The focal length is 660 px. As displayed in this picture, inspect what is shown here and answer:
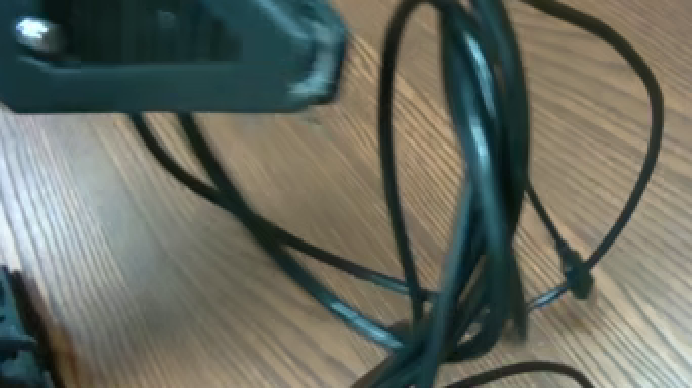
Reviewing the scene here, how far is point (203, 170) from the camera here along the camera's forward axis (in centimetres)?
57.8

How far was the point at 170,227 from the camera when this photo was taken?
56.3 centimetres

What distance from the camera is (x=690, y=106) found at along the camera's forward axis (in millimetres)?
431

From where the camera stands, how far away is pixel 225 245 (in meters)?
0.532

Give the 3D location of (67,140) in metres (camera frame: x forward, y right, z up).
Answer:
(0.667, -0.270, 0.051)

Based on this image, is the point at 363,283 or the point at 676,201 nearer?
the point at 676,201

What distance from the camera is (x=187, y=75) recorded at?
130 mm

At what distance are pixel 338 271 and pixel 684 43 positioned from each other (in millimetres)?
297

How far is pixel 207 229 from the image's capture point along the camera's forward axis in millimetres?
548

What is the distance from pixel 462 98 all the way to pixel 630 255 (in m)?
0.326

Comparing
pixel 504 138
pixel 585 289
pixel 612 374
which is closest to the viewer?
pixel 504 138

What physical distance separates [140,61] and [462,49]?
2.51 inches

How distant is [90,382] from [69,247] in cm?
13.3

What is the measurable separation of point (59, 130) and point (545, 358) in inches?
20.54

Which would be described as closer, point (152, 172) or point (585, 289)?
point (585, 289)

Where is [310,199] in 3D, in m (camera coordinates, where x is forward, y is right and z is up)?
(0.520, -0.026, -0.004)

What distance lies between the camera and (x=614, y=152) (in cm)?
43.8

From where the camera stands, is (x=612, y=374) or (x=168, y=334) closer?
(x=612, y=374)

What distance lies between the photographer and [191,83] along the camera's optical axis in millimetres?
130

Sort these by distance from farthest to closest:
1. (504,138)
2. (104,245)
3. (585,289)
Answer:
(104,245) > (585,289) > (504,138)

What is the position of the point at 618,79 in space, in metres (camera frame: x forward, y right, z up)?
(0.461, 0.196, 0.082)

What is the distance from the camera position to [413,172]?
494mm

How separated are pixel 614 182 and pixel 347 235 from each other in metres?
0.193
